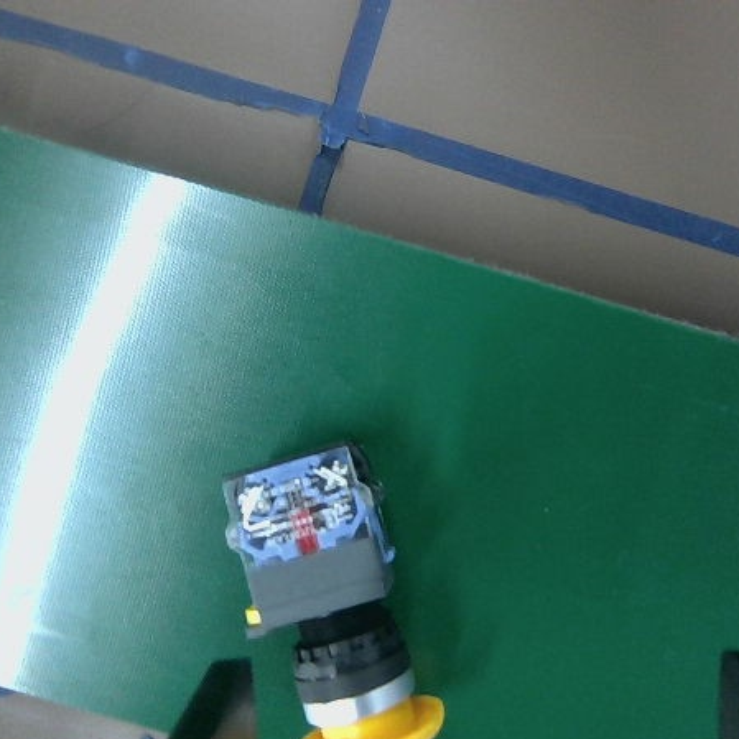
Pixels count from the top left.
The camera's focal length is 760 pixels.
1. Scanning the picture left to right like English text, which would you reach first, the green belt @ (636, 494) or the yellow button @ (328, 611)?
The yellow button
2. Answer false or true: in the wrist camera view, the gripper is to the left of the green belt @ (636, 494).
True
